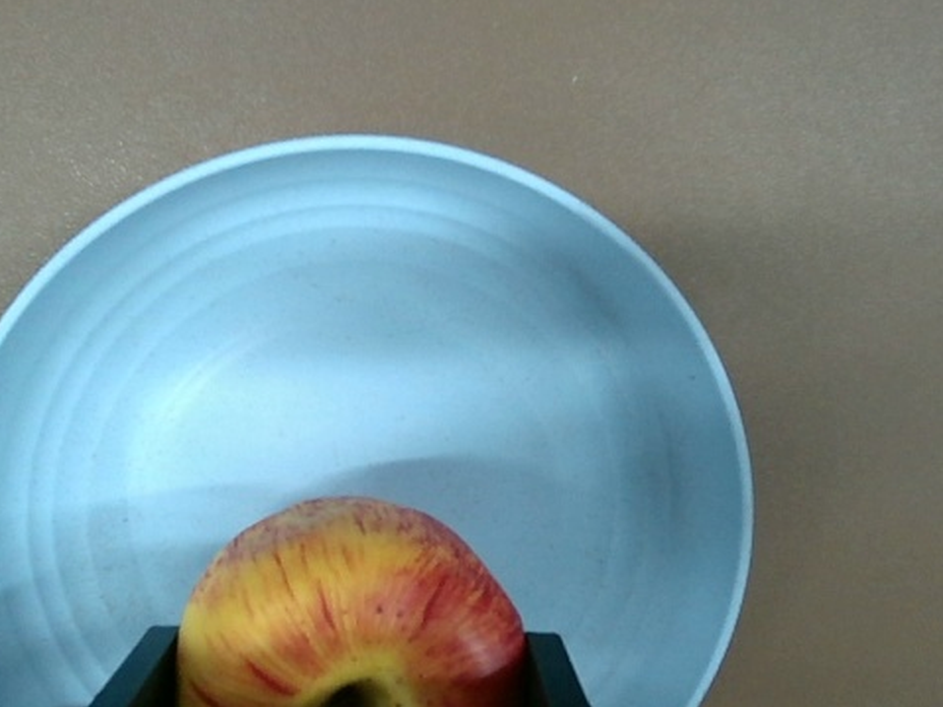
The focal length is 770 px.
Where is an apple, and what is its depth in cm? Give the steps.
Location: (349, 641)
Edges: (180, 681), (520, 681)
Span in the image = 520 - 180 = 340 px
Physical span: about 6.2 cm
Distance = focal length * physical span / span in the image = 770 * 6.2 / 340 = 14.0 cm
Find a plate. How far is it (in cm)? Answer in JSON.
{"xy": [398, 320], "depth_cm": 19.8}
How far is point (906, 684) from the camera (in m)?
0.242
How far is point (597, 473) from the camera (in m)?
0.209
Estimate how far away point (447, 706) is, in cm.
13.7
